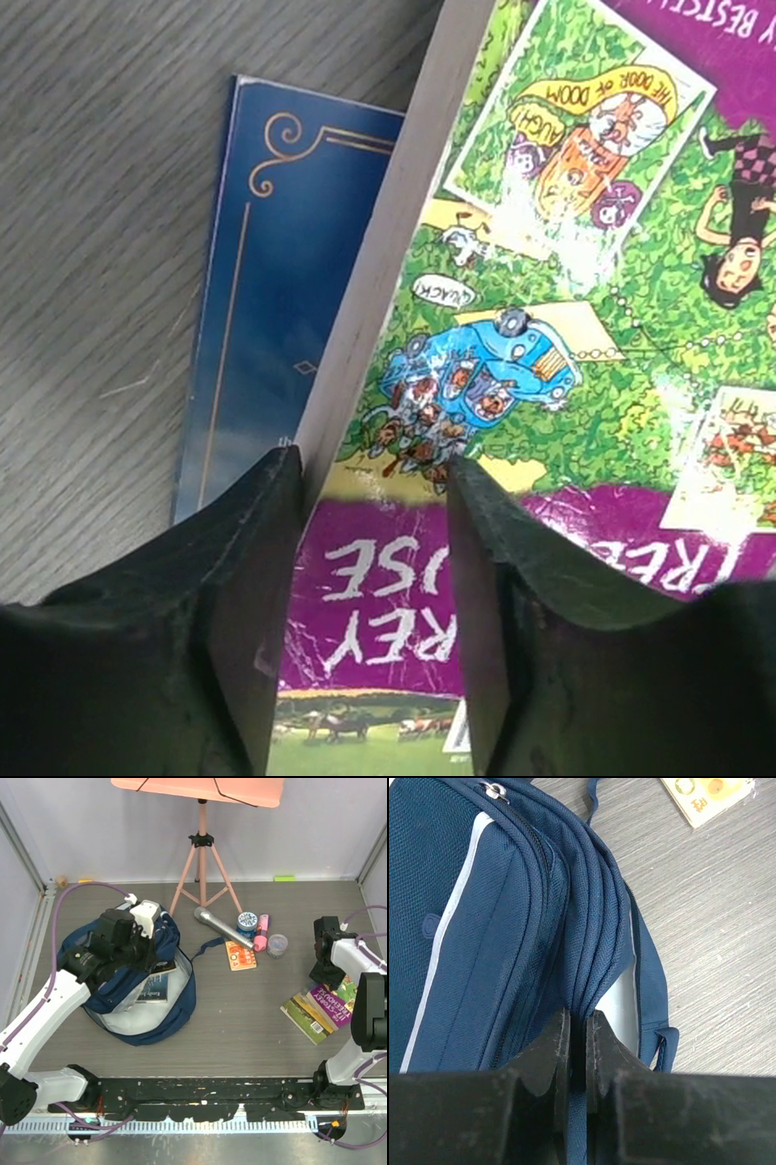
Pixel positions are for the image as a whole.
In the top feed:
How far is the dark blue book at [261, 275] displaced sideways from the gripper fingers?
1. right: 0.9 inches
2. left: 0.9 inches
2.
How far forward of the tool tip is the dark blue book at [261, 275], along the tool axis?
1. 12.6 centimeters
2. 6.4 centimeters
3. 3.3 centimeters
3.
